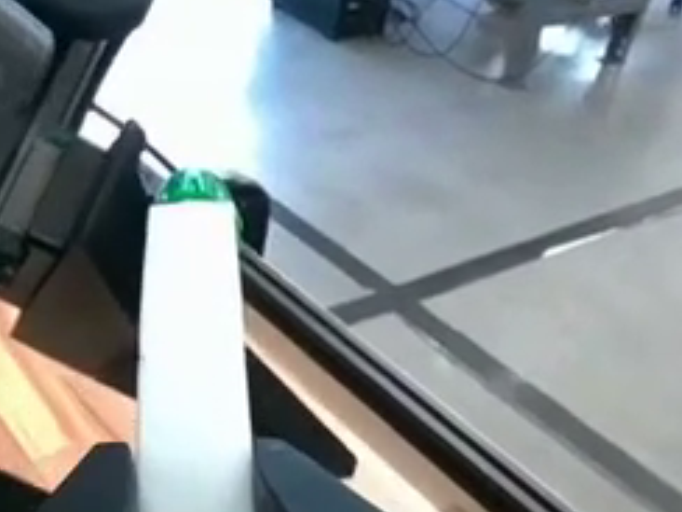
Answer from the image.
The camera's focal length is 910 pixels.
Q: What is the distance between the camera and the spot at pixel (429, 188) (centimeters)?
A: approximately 278.1 cm
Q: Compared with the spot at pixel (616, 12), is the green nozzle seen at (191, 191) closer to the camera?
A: yes
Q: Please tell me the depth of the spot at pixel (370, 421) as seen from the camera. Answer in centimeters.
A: approximately 51.8 cm
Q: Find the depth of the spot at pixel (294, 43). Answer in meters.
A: approximately 3.618 m
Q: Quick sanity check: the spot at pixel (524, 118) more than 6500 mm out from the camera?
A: no
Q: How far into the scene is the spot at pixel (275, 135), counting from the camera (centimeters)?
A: approximately 291.0 cm
